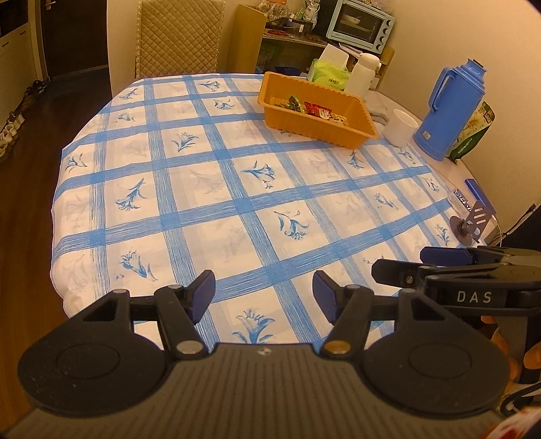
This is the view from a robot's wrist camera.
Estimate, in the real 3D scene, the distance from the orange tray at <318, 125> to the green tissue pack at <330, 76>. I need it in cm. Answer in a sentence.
From the orange tray at <318, 125> to the green tissue pack at <330, 76> it is 34.1cm.
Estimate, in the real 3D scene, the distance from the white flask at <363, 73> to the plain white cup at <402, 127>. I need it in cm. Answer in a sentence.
From the white flask at <363, 73> to the plain white cup at <402, 127> it is 19.9cm.
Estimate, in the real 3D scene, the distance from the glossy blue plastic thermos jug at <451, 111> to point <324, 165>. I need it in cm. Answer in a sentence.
From the glossy blue plastic thermos jug at <451, 111> to point <324, 165> it is 49.1cm.
